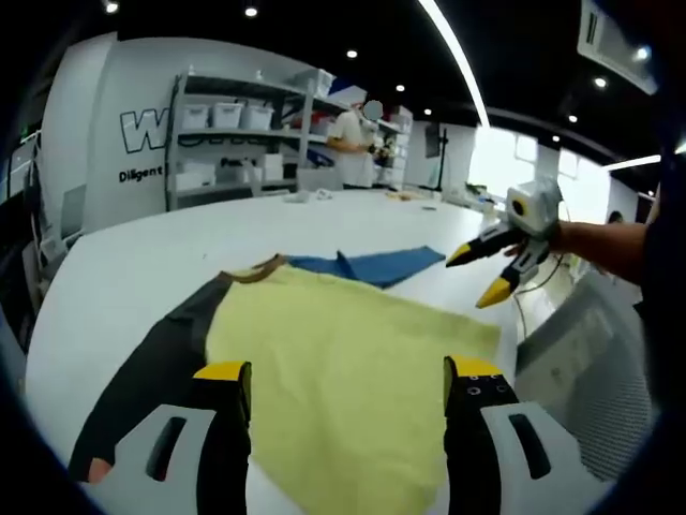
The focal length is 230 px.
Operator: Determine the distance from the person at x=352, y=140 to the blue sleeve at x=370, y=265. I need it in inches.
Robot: Approx. 59.0 in
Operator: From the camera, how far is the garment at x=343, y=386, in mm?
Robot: Approx. 208 mm
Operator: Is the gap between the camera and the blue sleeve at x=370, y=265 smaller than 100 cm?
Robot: Yep
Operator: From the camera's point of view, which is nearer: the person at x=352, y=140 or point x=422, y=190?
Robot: The person at x=352, y=140
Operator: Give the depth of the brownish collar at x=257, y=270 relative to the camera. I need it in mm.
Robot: Approx. 396 mm
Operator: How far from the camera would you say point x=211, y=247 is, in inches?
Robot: Approx. 19.0 in
